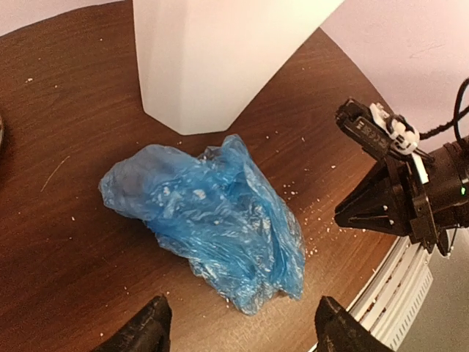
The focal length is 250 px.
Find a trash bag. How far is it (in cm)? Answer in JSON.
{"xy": [212, 209], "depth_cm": 22.2}
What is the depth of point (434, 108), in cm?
52.0
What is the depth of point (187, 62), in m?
0.201
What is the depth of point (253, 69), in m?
0.226
